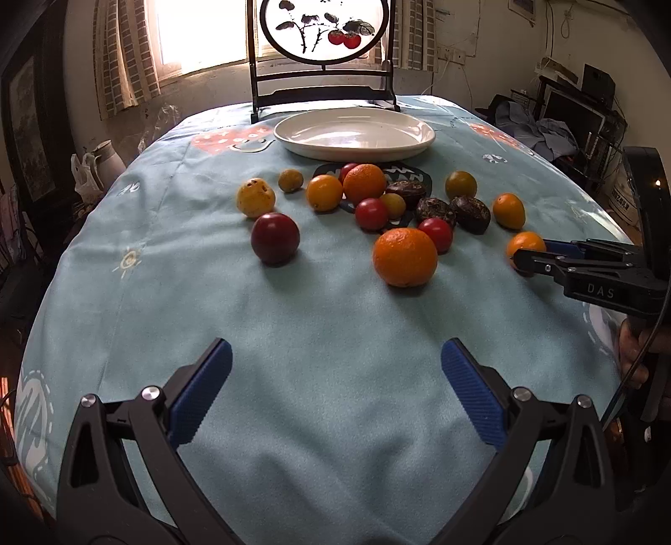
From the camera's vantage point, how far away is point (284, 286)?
18.5cm

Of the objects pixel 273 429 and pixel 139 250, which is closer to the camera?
pixel 273 429

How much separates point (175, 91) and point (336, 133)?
3.468 feet

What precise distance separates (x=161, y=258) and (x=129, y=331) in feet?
0.263

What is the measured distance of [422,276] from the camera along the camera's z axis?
0.545 feet

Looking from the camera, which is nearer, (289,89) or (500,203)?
(500,203)

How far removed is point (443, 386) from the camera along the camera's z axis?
5.12 inches

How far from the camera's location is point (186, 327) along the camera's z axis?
0.157m

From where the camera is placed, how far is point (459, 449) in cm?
9.6

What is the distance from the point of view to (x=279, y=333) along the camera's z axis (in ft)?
0.516

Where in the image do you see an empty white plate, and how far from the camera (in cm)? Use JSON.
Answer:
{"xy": [355, 133], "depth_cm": 40.8}

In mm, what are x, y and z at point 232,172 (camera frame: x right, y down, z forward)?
(-137, -123, 307)

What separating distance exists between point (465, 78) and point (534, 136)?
538mm

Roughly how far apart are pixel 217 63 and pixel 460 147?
111.4cm

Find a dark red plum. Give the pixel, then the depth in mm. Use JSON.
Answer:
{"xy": [275, 238], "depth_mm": 185}

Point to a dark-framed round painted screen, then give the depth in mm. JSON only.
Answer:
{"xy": [321, 46], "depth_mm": 452}

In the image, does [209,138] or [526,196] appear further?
[209,138]

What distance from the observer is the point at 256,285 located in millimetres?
185

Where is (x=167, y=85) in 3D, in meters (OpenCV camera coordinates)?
(-0.799, -0.856, 0.799)

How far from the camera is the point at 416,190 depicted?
0.245 meters
